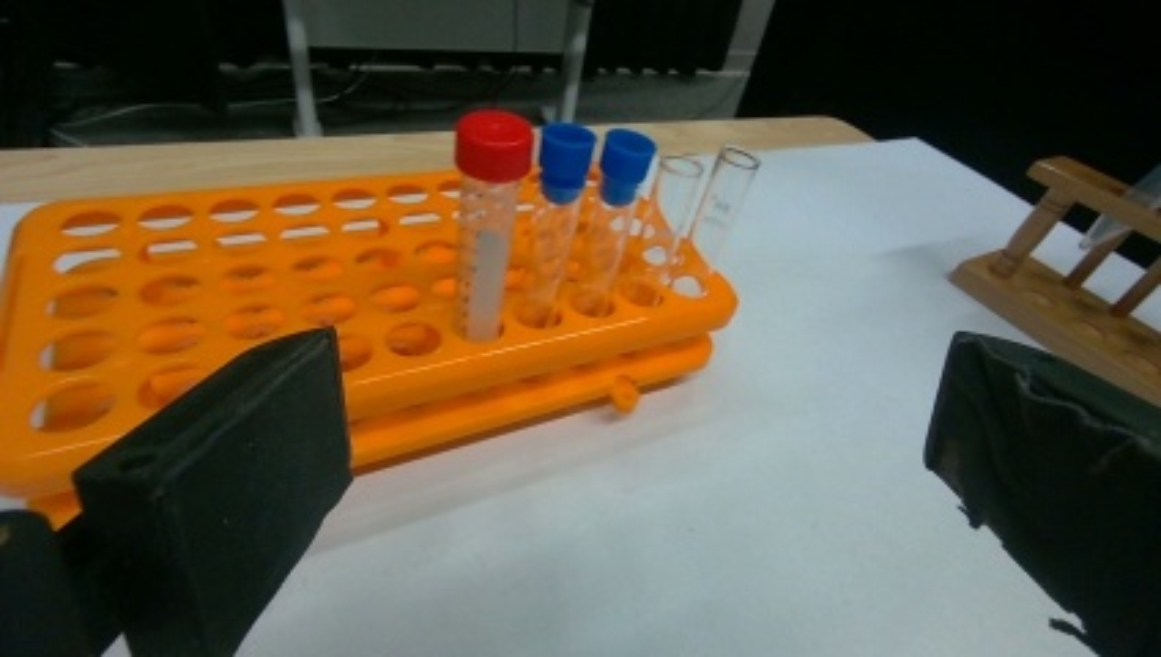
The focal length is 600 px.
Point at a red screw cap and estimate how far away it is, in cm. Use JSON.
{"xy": [494, 132], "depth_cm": 15.5}
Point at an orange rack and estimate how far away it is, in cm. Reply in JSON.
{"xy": [160, 280], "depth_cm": 19.7}
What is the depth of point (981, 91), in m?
1.02
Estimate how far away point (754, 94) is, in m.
1.51
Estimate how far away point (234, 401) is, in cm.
6.6
